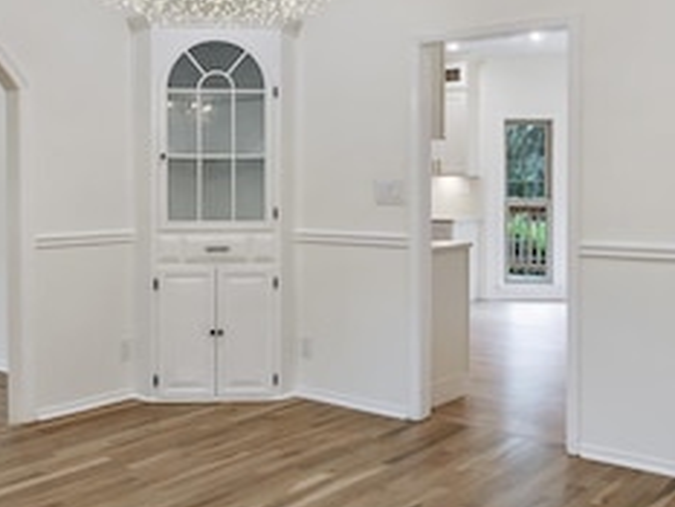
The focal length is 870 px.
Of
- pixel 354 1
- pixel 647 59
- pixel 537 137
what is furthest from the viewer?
pixel 537 137

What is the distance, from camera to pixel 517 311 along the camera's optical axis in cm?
967

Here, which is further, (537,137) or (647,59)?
(537,137)

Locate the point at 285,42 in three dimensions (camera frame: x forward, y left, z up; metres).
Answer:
(5.37, 0.35, 1.33)

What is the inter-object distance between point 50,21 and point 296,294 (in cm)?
227

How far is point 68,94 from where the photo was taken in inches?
194

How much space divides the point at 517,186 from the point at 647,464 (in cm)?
678

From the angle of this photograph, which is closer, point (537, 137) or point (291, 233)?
point (291, 233)

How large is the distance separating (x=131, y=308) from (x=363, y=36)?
2214 mm

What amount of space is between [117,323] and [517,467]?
8.07 ft

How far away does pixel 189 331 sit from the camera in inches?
212

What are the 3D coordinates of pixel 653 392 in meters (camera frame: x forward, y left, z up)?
(4.50, -1.48, -0.65)

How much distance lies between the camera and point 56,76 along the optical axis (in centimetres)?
486

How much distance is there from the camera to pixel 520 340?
314 inches

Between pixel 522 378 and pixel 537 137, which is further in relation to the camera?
pixel 537 137

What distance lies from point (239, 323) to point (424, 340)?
3.71 ft

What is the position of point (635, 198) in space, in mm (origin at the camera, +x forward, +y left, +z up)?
(4491, -1422, 283)

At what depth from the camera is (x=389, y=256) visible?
523cm

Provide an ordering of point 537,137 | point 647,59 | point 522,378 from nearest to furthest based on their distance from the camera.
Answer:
point 647,59 < point 522,378 < point 537,137

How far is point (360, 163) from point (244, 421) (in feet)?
5.47

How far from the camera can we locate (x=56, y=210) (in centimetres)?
492

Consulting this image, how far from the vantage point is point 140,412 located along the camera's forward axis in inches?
202

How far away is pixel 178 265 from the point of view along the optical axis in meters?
5.34
